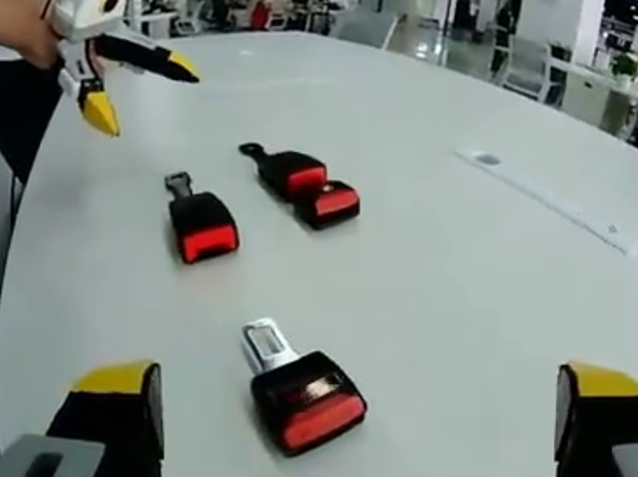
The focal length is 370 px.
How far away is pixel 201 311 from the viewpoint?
0.819 ft

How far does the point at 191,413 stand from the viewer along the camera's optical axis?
0.19m

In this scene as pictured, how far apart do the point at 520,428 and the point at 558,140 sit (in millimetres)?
686

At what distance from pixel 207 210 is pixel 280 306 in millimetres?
105

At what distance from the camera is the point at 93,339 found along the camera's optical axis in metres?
0.22

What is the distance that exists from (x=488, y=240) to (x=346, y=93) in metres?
0.52

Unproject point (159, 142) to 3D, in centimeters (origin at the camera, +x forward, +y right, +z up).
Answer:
(48.9, -23.2, 13.5)

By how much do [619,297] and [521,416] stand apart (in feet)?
0.65

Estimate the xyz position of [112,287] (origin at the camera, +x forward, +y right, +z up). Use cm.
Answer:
(25.7, -16.2, -4.0)

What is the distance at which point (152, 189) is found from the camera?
1.246 ft

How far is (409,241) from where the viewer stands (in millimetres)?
332

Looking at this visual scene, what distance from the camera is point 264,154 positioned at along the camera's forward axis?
453 millimetres

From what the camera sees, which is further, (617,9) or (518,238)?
(617,9)

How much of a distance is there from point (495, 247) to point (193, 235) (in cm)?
27.5

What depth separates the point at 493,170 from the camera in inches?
18.70

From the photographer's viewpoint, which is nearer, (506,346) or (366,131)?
(506,346)

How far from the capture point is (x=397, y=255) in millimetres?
314

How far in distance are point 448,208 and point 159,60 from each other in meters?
0.35

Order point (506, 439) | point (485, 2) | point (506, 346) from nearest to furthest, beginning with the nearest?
point (506, 439), point (506, 346), point (485, 2)

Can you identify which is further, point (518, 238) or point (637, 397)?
point (518, 238)

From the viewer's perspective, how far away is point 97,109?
0.29 m

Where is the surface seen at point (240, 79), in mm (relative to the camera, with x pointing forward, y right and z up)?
(799, -189, 368)

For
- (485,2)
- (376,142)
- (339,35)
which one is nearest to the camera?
(376,142)
